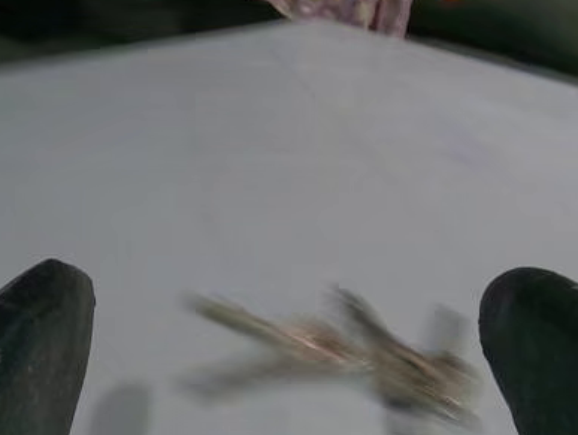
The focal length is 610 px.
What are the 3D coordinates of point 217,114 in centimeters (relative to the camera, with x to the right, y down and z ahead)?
(-4.8, -6.7, 39.7)

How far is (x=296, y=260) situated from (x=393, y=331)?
0.05 meters

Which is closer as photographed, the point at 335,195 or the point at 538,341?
the point at 538,341

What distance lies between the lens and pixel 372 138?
0.42 metres

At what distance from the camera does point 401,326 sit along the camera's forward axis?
221 millimetres

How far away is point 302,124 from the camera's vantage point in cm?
41.4

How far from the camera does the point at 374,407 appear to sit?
18.2 cm

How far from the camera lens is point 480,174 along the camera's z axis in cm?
39.9

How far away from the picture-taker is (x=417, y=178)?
0.37 metres

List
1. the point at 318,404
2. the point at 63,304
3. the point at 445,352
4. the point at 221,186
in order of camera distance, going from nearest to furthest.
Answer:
1. the point at 63,304
2. the point at 318,404
3. the point at 445,352
4. the point at 221,186

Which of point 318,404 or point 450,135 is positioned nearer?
point 318,404

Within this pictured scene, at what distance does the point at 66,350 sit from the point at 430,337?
16.0cm

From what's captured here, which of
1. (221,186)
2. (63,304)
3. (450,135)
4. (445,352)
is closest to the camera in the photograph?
(63,304)

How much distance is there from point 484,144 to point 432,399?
31.0cm

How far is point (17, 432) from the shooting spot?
65mm

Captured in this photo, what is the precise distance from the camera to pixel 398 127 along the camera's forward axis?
457 mm

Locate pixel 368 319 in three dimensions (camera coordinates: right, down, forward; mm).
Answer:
(28, 37, 220)

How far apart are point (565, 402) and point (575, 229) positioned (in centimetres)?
29.2

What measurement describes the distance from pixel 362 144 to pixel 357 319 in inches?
8.04

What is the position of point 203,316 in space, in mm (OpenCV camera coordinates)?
(-30, 34, 204)

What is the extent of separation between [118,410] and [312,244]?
0.412 feet

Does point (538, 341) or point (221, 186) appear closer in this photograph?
point (538, 341)

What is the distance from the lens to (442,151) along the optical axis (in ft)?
1.40
